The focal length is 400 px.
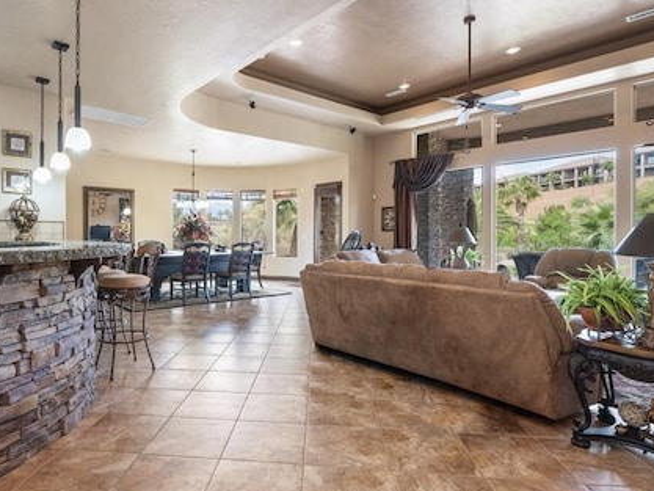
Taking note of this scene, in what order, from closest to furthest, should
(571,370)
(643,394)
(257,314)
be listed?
(571,370), (643,394), (257,314)

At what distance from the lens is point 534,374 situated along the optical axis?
109 inches

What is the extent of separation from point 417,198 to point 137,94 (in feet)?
19.1

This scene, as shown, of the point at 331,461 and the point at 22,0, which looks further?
the point at 22,0

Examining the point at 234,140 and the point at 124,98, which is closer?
the point at 124,98

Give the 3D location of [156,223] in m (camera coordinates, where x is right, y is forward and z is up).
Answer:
(-4.35, 9.54, 0.56)

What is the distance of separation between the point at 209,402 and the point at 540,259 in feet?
17.0

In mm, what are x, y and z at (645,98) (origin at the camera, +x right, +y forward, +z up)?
(4352, 6307, 2080)

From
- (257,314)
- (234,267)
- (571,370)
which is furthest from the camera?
(234,267)

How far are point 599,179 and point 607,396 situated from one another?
4.73 m

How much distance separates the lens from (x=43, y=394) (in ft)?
6.67

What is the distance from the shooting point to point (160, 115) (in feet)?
18.7

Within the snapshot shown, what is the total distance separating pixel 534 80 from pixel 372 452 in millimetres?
6147

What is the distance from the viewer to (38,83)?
431cm

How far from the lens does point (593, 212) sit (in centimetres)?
669

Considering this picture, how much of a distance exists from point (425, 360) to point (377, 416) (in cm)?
75

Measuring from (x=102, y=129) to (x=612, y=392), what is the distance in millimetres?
7256

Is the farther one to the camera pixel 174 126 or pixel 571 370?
pixel 174 126

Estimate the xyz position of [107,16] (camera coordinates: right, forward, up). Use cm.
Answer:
(-182, 302, 189)

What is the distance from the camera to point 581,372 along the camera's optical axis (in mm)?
2593

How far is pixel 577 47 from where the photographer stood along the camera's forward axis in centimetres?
600

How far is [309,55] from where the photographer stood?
566cm

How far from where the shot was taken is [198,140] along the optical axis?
724 cm
